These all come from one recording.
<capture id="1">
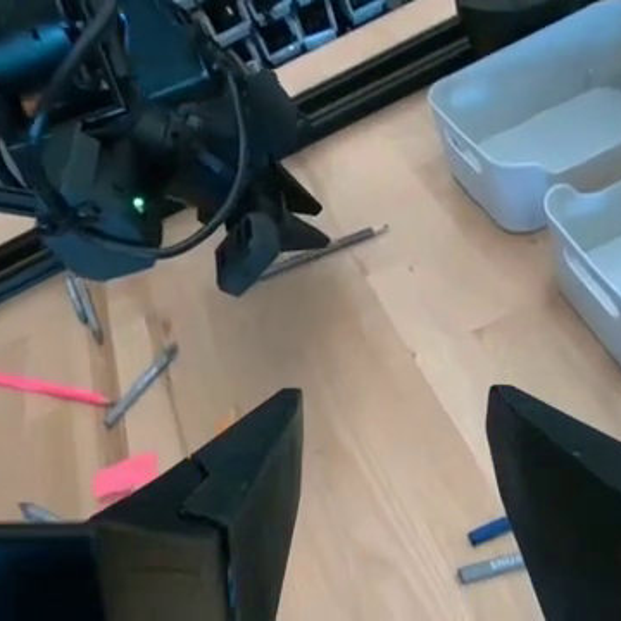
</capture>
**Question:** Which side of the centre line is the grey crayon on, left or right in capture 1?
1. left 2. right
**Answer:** 2.

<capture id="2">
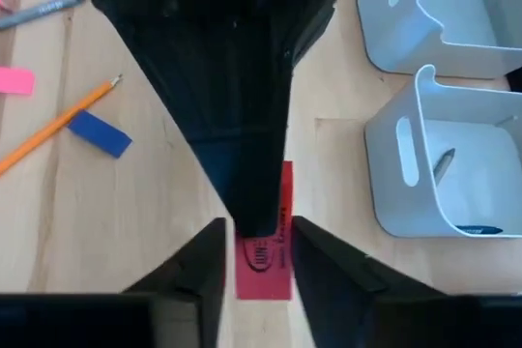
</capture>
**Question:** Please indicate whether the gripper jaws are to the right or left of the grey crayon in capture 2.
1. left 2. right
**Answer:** 2.

